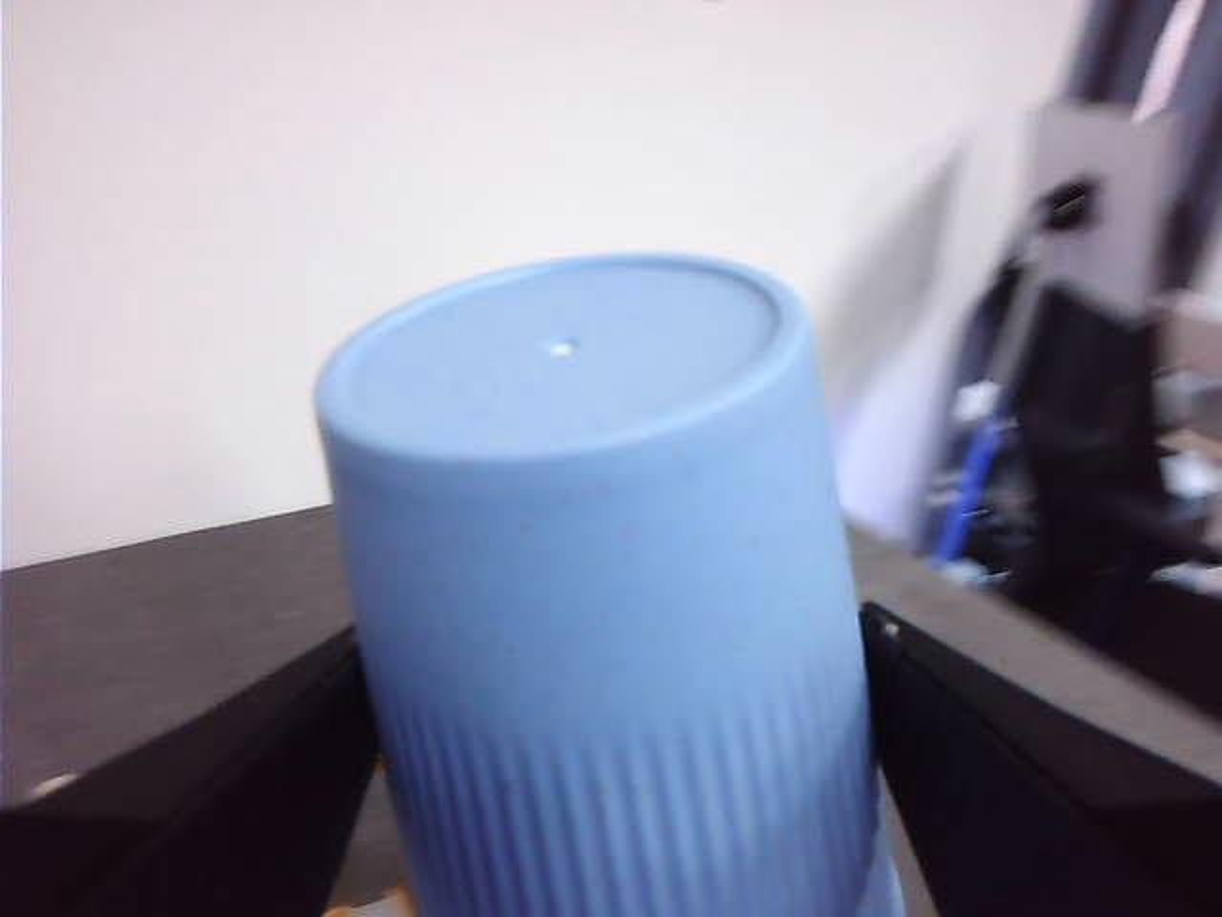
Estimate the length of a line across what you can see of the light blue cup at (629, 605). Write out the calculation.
Physical size ≈ 5.9 cm
Edge pixels: (361, 652), (850, 567)
Apparent size = √((850 - 361)² + (652 - 567)²) = 496 px
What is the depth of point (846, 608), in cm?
10.6
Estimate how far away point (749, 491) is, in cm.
8.7
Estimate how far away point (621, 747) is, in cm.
8.9
